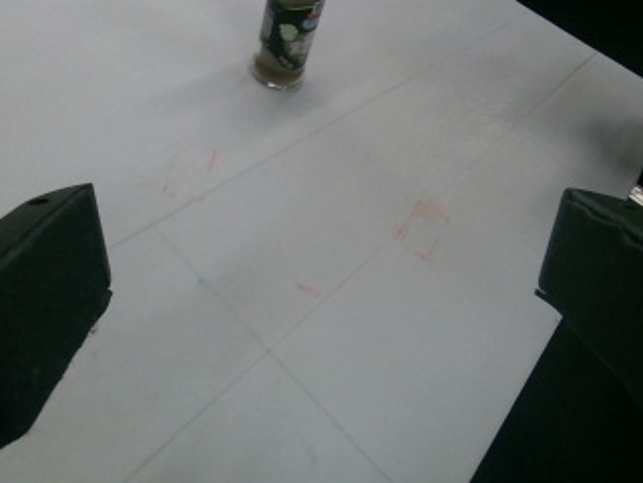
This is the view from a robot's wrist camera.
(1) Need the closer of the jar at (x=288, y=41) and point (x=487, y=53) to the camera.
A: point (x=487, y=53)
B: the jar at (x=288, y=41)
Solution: B
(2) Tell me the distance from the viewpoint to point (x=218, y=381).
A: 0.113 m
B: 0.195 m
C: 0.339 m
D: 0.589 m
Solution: B
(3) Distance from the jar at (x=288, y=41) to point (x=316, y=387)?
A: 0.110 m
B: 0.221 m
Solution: B
